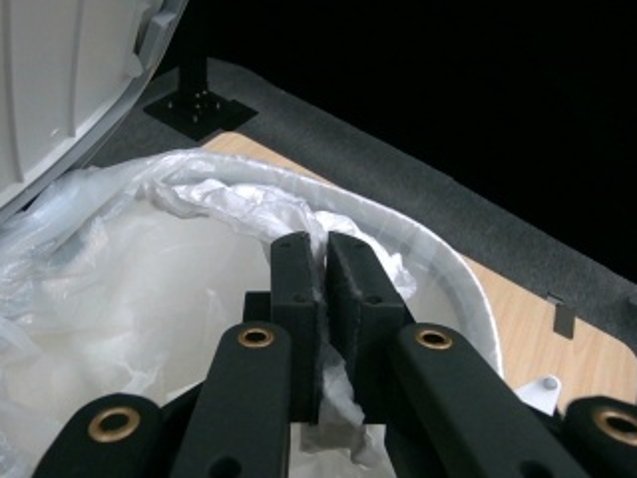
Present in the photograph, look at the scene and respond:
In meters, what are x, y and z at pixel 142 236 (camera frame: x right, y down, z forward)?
(-0.098, -0.002, 0.233)

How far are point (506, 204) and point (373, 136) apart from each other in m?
0.604

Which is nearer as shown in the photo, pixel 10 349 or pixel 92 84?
pixel 10 349

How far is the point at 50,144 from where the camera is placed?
0.174 m

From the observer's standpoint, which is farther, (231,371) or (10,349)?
(10,349)

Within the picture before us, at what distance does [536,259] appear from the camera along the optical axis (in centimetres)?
155.3

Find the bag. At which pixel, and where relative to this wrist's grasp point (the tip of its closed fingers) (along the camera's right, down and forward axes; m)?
[104, 289], offset (-0.104, 0.017, 0.089)

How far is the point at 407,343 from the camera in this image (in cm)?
7.2

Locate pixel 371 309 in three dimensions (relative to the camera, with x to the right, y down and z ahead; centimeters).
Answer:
(0.9, 1.3, 7.8)

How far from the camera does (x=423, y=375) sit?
2.54 inches

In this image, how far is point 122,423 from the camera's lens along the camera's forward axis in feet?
0.184

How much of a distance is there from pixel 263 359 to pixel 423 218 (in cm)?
155.9

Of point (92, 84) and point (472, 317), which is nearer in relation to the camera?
point (92, 84)

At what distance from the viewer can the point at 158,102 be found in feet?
5.622

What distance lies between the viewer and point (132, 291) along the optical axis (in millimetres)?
243

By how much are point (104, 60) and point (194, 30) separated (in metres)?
1.615

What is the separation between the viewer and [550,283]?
149.4 cm

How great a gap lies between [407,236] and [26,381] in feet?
0.629
